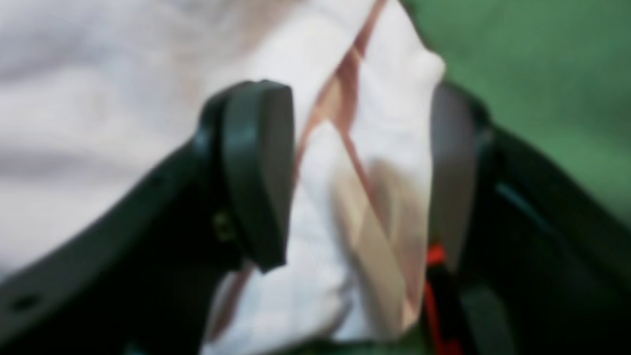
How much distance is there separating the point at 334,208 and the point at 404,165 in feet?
0.097

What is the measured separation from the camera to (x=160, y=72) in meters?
0.155

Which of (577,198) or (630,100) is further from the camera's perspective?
(630,100)

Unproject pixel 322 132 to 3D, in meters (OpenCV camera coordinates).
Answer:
(0.003, -0.016, 0.153)

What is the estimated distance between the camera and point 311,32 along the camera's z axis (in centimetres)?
16.2

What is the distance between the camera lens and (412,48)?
0.164 m

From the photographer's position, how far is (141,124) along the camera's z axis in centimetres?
15.5

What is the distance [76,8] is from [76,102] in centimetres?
3.0

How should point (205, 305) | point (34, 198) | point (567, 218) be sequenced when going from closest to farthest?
point (567, 218)
point (205, 305)
point (34, 198)

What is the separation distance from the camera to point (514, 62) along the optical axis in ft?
0.566

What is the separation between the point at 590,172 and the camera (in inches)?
6.89

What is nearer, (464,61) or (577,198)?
(577,198)

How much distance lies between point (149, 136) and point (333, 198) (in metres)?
0.065

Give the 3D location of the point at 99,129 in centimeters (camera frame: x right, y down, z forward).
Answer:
(-7.0, -1.6, 15.2)

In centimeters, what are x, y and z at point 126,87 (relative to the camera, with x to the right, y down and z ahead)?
(-6.3, -3.0, 15.4)

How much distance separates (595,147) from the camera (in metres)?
0.175

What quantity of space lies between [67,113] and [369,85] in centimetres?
10.2

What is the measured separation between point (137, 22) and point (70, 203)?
6.3 centimetres

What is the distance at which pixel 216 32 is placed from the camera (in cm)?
15.7

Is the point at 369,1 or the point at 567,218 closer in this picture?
the point at 567,218

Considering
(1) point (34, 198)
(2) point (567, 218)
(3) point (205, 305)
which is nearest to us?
(2) point (567, 218)

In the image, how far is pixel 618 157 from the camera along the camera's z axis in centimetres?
17.5

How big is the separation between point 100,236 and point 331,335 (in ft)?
0.353
